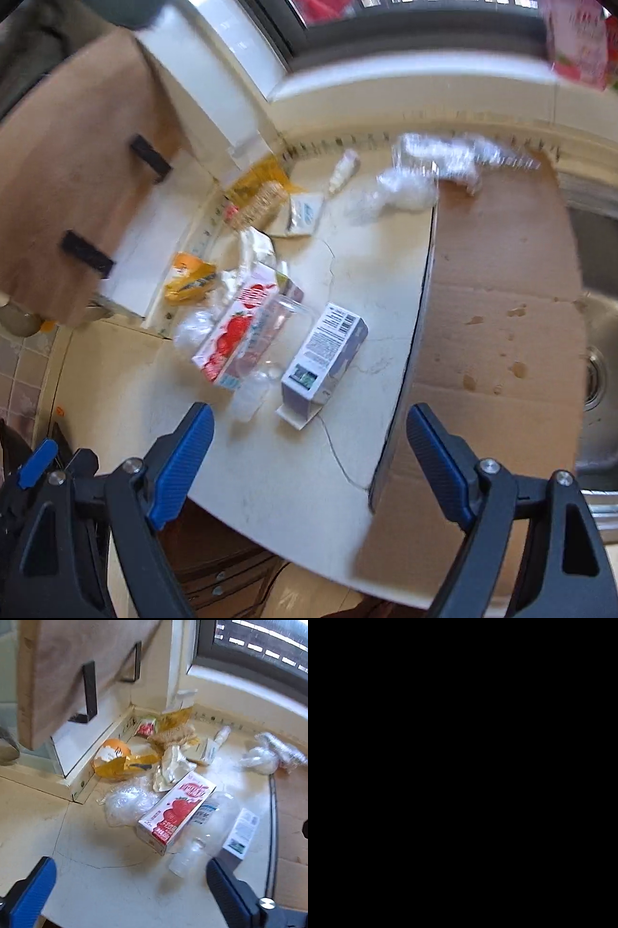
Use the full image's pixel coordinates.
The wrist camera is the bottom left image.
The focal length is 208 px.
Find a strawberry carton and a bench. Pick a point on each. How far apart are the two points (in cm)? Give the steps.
Strawberry carton: pixel (175, 812), depth ≈ 28.4 cm
Bench: pixel (95, 899), depth ≈ 25.2 cm
Difference across the image ≈ 15.6 cm
Depth difference = 28.4 - 25.2 = 3.2 cm
Total distance = √(difference across the image² + depth difference²) = √(15.6² + 3.2²) = 15.9 cm
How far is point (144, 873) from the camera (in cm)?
27.3
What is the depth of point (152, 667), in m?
0.36
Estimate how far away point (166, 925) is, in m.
0.23
